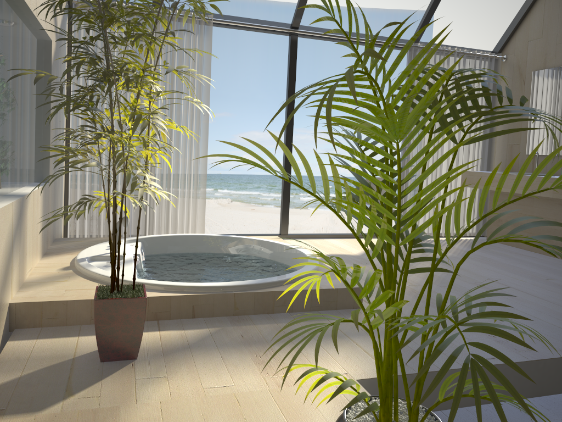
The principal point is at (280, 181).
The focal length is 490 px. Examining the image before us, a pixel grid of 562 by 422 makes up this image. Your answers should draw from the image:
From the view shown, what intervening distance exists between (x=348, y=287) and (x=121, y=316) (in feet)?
4.00

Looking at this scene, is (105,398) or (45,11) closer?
(105,398)

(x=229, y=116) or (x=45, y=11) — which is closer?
(x=45, y=11)

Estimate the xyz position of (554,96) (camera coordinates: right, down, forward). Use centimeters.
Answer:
(272, -85, 483)

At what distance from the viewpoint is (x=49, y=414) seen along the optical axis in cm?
156

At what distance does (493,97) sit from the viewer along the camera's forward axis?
5512 millimetres

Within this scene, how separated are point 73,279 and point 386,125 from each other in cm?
236

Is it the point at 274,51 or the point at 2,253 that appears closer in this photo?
the point at 2,253

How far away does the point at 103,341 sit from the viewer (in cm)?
194

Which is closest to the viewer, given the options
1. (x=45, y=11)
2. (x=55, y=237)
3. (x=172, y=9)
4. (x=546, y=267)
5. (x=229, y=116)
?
(x=45, y=11)

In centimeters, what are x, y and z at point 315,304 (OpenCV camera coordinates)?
(19, 68, 272)

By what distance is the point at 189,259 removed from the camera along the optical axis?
12.3 ft

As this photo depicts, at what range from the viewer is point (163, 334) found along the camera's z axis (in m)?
2.28

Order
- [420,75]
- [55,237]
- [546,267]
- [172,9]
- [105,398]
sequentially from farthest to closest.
[420,75]
[172,9]
[546,267]
[55,237]
[105,398]

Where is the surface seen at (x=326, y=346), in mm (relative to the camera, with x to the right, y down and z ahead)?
(210, 755, 2223)

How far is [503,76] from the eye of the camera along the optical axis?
1366 millimetres

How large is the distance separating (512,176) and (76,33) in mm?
4175

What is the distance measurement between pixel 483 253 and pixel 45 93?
402 centimetres

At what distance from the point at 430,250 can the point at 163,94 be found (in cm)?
123

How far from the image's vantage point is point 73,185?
4.21 metres

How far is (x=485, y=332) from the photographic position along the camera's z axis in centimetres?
88

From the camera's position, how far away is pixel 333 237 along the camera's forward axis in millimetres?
5121

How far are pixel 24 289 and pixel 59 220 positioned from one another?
5.39 ft
